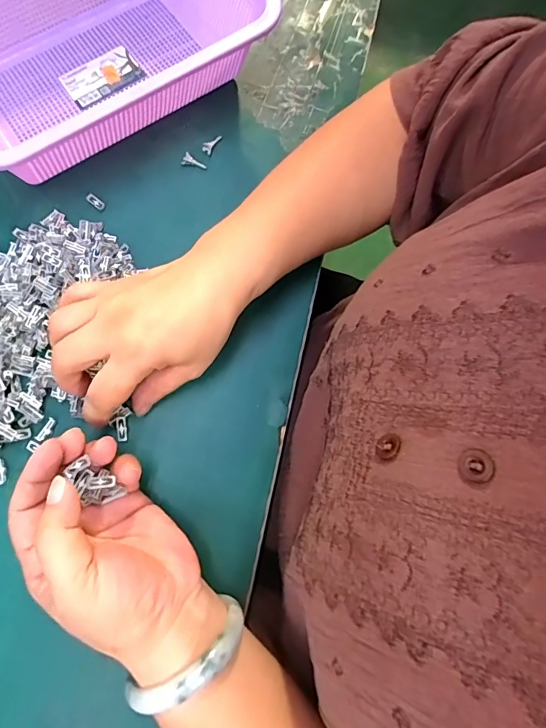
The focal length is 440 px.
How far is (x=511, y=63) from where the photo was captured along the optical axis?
0.235 metres

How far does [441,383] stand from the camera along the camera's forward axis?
0.220 m

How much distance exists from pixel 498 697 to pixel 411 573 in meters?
0.040

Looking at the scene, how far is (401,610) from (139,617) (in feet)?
0.376

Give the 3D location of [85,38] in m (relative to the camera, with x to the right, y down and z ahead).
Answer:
(-0.180, -0.312, 0.356)

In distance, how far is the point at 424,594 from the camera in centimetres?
19.5

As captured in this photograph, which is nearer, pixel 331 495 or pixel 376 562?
pixel 376 562

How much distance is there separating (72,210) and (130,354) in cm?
16.3

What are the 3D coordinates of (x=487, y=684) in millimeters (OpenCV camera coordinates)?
(66, 100, 176)

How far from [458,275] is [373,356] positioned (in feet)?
0.189

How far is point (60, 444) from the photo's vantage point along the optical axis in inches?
9.54

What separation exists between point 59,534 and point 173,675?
8.5 centimetres

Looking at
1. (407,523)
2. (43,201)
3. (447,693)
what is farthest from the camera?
(43,201)

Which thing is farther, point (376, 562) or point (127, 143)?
point (127, 143)

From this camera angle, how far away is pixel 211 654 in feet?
0.776

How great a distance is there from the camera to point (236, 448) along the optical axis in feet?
1.043

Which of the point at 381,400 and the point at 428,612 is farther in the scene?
the point at 381,400

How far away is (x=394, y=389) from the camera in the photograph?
233 millimetres

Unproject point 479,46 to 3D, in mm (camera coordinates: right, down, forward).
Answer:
(123, -194, 259)

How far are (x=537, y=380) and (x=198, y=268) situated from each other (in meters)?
0.174

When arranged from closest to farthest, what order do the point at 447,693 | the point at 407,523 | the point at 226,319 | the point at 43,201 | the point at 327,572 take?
the point at 447,693 → the point at 407,523 → the point at 327,572 → the point at 226,319 → the point at 43,201

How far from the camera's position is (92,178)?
0.326 metres

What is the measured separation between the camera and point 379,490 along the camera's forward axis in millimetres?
220
